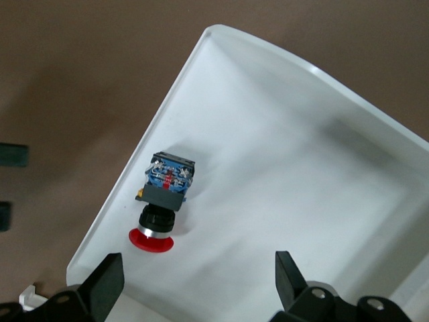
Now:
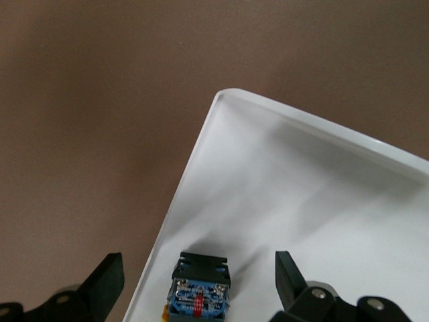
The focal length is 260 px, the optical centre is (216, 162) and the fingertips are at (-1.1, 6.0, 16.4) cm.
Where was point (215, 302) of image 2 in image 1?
[180, 180]
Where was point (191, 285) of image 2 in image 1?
[164, 164]
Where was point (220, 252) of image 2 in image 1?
[191, 156]
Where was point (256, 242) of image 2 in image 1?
[219, 152]
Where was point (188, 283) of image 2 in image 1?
[162, 162]
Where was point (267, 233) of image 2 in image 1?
[230, 149]
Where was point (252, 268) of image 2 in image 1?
[213, 172]
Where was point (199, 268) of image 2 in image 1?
[172, 158]
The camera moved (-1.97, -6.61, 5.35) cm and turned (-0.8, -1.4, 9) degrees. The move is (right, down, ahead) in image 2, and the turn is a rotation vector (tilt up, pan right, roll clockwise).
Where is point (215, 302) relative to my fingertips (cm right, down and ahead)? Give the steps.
Match in image 1: (180, 180)
Lens distortion: small
Without the rotation = (180, 180) rotated by (0.8, 1.4, -9) degrees = (189, 181)
Shift in y = 181 − 302 = -121 px
Pixels from centre = 181 − 162 = 19 px
Depth = (focal length × move down − pixels from centre × move ahead) / shift = (260 × (-6.61) − 19 × 5.35) / (-121) = (-1718.6 − 101.65) / (-121) = -1820.25 / (-121) = 15.0 cm
Right of the camera = (x − centre x) × depth / focal length = (215 − 216) × 15.0 / 260 = -0.1 cm
Down from the camera = (y − centre y) × depth / focal length = (302 − 162) × 15.0 / 260 = 8.1 cm
From the fingertips = (right, down, depth) − fingertips = (-0.1, 8.1, 15.0) − (-1.1, 6.0, 16.4) = (1.0, 2.1, -1.4) cm
Is that point where the fingertips would close? no
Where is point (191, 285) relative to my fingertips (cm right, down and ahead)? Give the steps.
Match in image 1: (164, 164)
Lens distortion: small
Without the rotation = (164, 164) rotated by (0.8, 1.4, -9) degrees = (171, 168)
Shift in y = 168 − 285 = -117 px
Pixels from centre = 168 − 162 = 6 px
Depth = (focal length × move down − pixels from centre × move ahead) / shift = (260 × (-6.61) − 6 × 5.35) / (-117) = (-1718.6 − 32.1) / (-117) = -1750.7 / (-117) = 15.0 cm
Right of the camera = (x − centre x) × depth / focal length = (191 − 216) × 15.0 / 260 = -1.4 cm
Down from the camera = (y − centre y) × depth / focal length = (285 − 162) × 15.0 / 260 = 7.1 cm
From the fingertips = (right, down, depth) − fingertips = (-1.4, 7.1, 15.0) − (-1.1, 6.0, 16.4) = (-0.3, 1.1, -1.4) cm
Is that point where the fingertips would close? maybe
